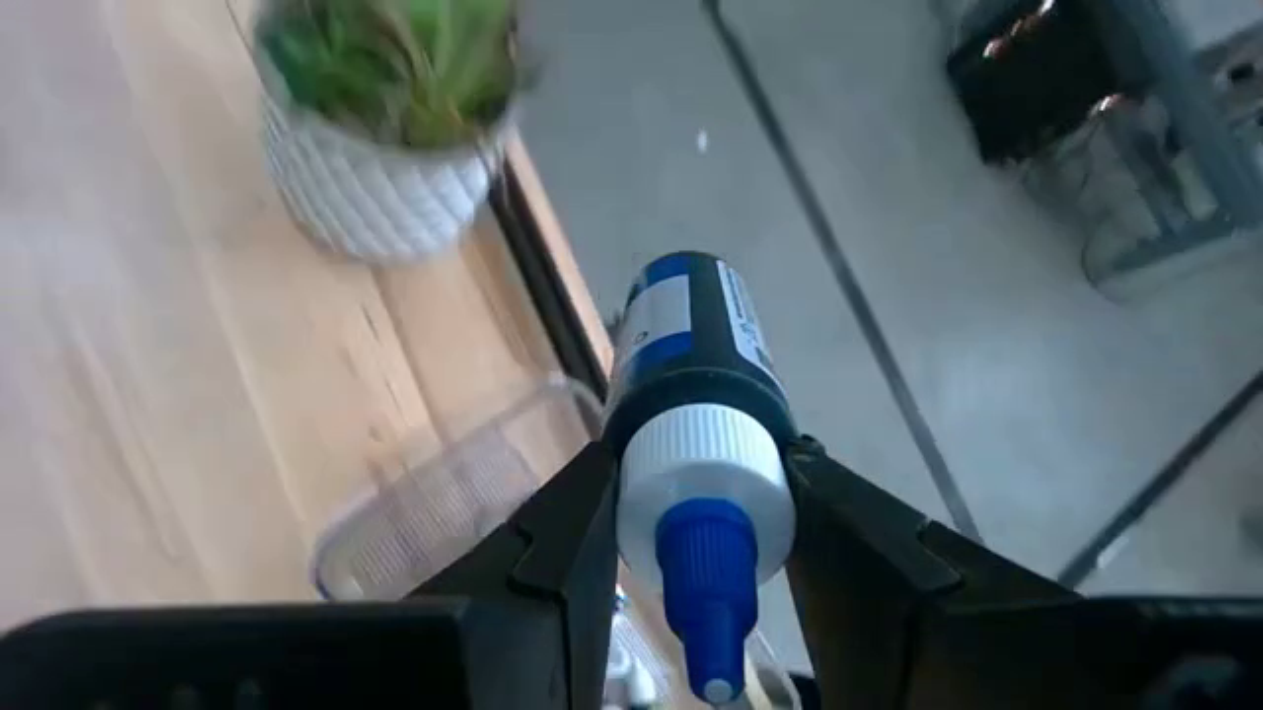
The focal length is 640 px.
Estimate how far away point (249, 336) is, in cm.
36.9
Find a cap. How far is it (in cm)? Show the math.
Location: (707, 549)
Opposite edges: (664, 601), (756, 601)
Size in pixels = 756 − 664 = 92 px
Real size ≈ 1.2 cm
Distance from the camera = focal length × real size / size in pixels = 640 × 1.2 / 92 = 8.3 cm
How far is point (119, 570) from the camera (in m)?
0.31
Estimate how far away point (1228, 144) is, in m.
2.08
